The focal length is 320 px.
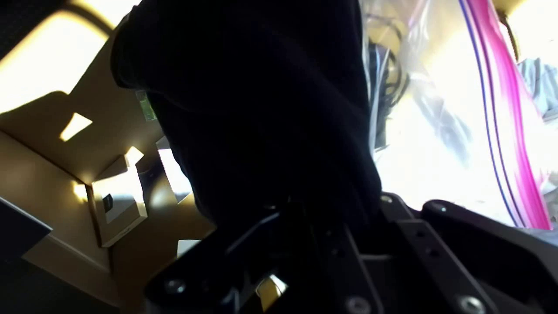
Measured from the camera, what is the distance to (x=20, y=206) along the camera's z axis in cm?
82.1

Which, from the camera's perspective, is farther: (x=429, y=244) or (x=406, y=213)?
(x=406, y=213)

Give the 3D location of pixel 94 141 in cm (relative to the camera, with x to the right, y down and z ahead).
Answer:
(-57.3, -5.2, 98.8)

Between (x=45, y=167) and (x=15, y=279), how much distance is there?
0.334 m

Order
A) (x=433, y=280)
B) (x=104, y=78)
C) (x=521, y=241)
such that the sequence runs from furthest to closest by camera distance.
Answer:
(x=104, y=78)
(x=521, y=241)
(x=433, y=280)

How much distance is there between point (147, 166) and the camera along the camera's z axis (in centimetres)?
101.6

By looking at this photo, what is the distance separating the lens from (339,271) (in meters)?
0.081

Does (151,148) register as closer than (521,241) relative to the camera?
No

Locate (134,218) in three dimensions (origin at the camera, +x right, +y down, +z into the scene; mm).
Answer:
(-418, 174, 915)

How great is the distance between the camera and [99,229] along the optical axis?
0.982 meters

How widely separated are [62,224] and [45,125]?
0.966 ft

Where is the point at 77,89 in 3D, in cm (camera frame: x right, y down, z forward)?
(-57.3, -19.3, 90.3)

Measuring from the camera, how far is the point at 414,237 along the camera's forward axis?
0.321 ft

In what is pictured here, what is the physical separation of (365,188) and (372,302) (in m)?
0.056

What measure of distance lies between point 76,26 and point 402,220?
101.0 centimetres

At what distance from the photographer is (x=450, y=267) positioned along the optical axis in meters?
0.083

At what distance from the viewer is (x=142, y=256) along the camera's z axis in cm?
88.8

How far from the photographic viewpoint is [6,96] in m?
0.883

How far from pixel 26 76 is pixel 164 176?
0.451 meters

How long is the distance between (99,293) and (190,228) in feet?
1.048

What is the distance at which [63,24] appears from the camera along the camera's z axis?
843 mm

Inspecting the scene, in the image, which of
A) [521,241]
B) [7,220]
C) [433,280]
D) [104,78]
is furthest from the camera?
[104,78]

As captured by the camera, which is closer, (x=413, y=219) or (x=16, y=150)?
(x=413, y=219)
